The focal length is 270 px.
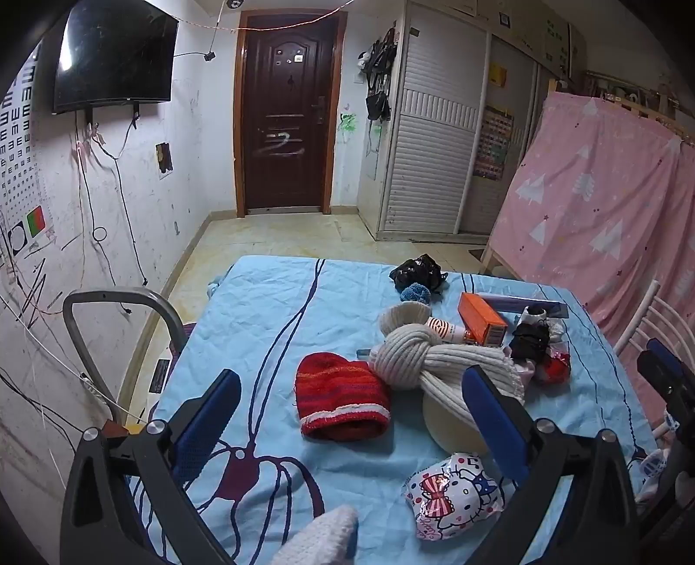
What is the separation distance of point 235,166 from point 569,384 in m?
2.559

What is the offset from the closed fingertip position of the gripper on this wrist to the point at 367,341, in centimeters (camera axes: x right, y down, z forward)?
(1.8, 1.0, 12.9)

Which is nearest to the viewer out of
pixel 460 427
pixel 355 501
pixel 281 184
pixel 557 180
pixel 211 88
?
pixel 355 501

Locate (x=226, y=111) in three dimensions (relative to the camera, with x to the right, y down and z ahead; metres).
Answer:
(-1.052, -1.586, 1.711)

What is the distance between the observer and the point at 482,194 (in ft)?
6.829

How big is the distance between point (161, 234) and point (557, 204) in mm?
2338

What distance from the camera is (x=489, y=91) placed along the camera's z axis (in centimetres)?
147.0

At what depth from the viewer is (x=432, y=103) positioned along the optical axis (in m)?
1.489

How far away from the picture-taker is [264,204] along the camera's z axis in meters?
2.393

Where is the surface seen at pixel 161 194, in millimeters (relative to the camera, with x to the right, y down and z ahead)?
(-1129, -609, 1231)

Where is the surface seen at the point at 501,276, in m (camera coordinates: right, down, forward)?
(1.105, -0.145, 1.708)

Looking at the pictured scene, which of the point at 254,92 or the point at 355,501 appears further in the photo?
the point at 254,92

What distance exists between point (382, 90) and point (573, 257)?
1643 mm

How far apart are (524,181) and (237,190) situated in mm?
2336

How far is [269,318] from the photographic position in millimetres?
270

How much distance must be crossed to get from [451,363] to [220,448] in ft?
0.581

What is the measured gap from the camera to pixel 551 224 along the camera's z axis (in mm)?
1184

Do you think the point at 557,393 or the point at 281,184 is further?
the point at 281,184

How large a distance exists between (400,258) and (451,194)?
28.77 inches

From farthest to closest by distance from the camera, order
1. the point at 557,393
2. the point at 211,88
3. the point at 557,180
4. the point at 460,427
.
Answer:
the point at 211,88 → the point at 557,180 → the point at 557,393 → the point at 460,427

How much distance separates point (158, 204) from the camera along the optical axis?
3.940 ft

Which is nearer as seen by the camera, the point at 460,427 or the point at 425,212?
the point at 460,427

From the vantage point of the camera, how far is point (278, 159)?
84.79 inches

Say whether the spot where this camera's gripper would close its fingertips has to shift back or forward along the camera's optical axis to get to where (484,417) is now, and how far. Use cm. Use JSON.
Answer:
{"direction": "back", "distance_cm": 5.0}

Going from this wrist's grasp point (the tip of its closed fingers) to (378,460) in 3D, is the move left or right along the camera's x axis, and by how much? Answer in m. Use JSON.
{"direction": "right", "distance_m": 0.021}

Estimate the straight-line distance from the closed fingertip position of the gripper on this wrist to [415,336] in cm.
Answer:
7.3

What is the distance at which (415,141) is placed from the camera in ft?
5.478
